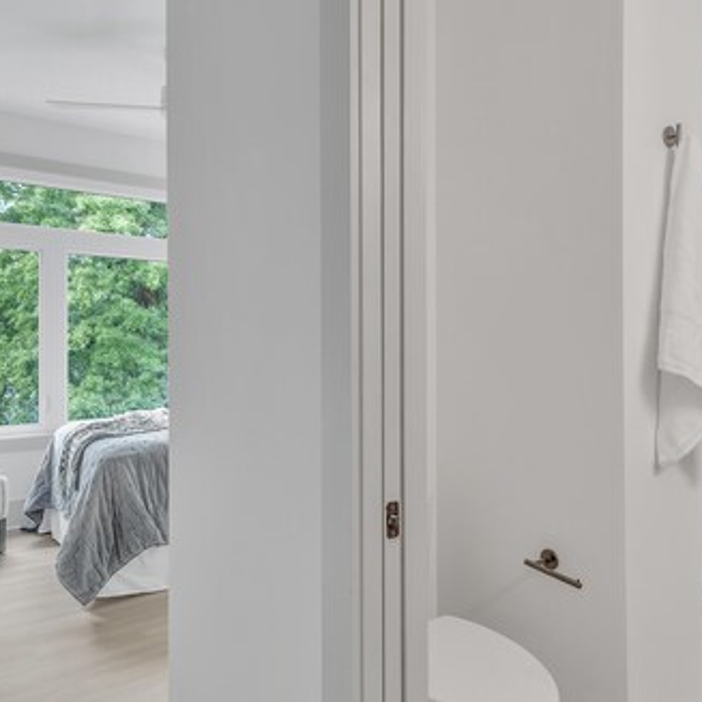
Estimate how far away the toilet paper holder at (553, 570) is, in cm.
188.5
